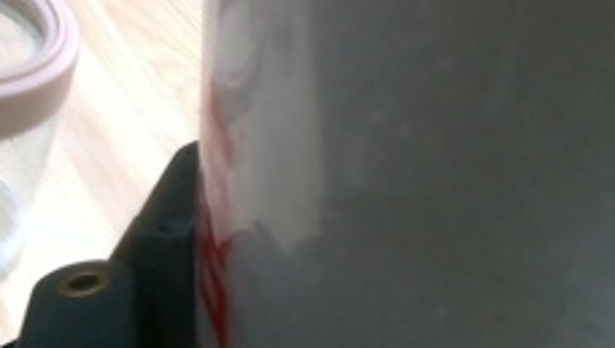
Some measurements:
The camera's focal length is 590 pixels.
Which one is farther, camera-wise: the point at 106,31 or the point at 106,171? point at 106,31
In terms of depth, which comes first from the camera: the point at 6,82 or the point at 93,179? point at 6,82
So how far away from us is the point at 79,192 in this picture in centimetres? 24.7
At what distance from the camera does the point at 36,114 appear in centimetres? 16.0
Any idea how far the point at 36,114 is from the point at 6,82 in centimetres? 1.6
From the viewpoint of this shot, is the point at 155,136 under 20 cm away? nope
How far off is the point at 93,179 from the point at 106,31 in centimetres? 11.8
